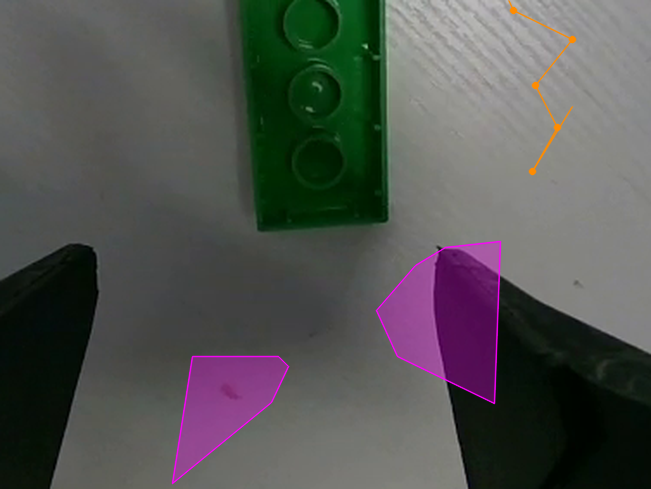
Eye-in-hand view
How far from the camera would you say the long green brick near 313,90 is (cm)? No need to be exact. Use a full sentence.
Relative to the camera, the long green brick near 313,90 sits at a depth of 16 cm.

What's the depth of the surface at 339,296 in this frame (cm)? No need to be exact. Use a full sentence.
The camera sees the surface at 339,296 at a depth of 19 cm.

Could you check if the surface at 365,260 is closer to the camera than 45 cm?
Yes.

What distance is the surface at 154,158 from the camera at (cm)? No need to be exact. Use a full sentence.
The surface at 154,158 appears at a camera distance of 17 cm.

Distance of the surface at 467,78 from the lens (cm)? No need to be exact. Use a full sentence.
The camera depth at the surface at 467,78 is 17 cm.

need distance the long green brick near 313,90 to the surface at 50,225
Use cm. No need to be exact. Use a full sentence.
Between the long green brick near 313,90 and the surface at 50,225, the distance is 8 cm.

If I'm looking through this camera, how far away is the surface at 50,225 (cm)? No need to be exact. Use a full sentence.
From where the picture was taken, the surface at 50,225 is about 17 cm away.

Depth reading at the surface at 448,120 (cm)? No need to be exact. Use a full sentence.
The surface at 448,120 sits 17 cm from the camera.

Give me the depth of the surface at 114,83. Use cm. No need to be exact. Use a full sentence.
From the viewpoint of this photo, the surface at 114,83 is 16 cm away.

